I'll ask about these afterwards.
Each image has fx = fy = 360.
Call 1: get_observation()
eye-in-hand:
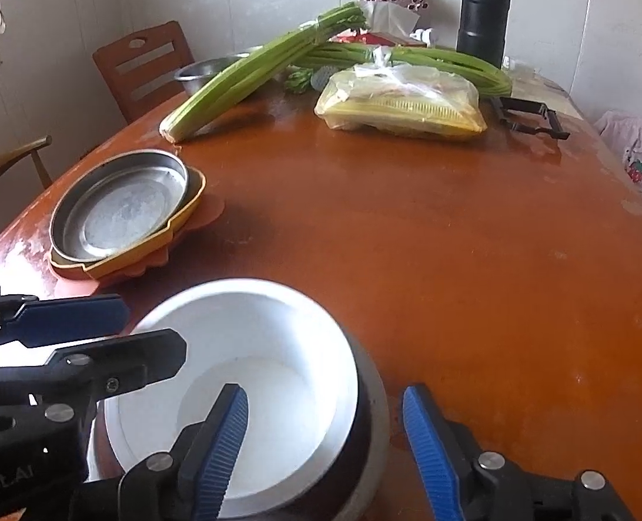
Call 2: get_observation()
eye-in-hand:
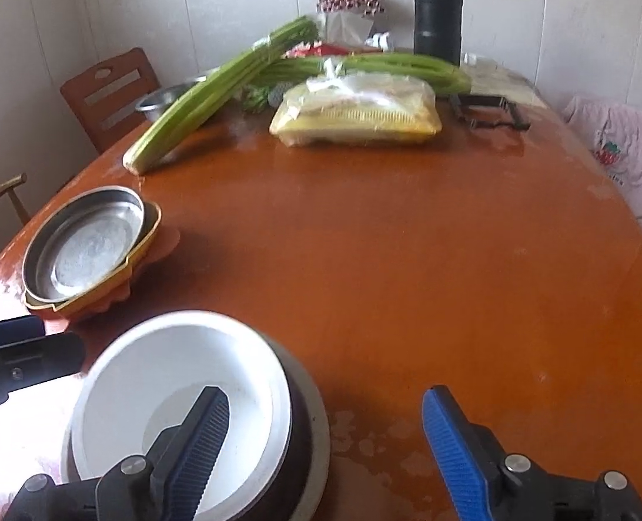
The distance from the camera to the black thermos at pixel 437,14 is 22.4 inches.
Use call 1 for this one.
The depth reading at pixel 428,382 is 7.8 inches.
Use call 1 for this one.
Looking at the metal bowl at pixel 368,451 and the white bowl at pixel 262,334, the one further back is the white bowl.
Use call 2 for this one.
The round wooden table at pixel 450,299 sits 9.9 inches from the camera.
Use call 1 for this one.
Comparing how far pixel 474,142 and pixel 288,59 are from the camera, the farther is pixel 288,59.
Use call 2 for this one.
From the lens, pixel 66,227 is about 12.1 inches away.
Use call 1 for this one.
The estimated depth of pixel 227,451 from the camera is 3.4 inches.
